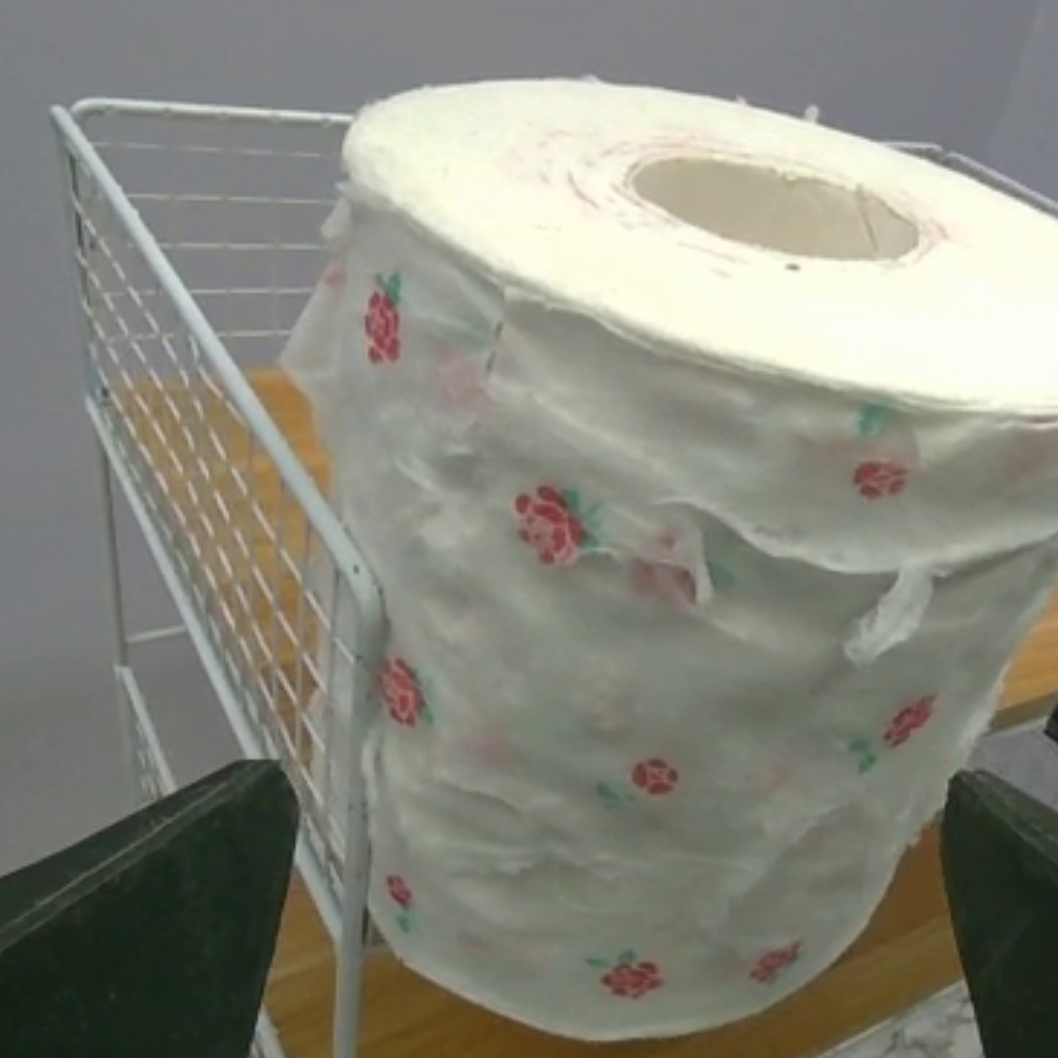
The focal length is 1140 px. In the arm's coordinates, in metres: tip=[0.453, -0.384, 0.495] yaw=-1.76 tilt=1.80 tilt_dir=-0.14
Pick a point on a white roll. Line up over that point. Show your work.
White roll: at (731, 418)
Spot straight below the gripper: (602, 800)
Offset right in the picture ~ 0.003 m
Offset up in the picture ~ 0.000 m
Picture right, in the arm's axes = (cos(yaw), sin(yaw)) = (cos(-1.76), sin(-1.76)) = (-0.188, -0.982)
Picture up, in the arm's axes = (-sin(yaw), cos(yaw)) = (0.982, -0.188)
Move = offset right * picture right + offset up * picture up = 0.003 * (-0.188, -0.982) + 0.000 * (0.982, -0.188) = (-0.001, -0.003) m
Target = tip + move = (0.453, -0.384) + (-0.001, -0.003) = (0.452, -0.387) m
Length of the move = sqrt((-0.001)**2 + (-0.003)**2) = 0.003 m
Lined up before the move (within 0.02 m)? 0.003 < 0.02, so yes
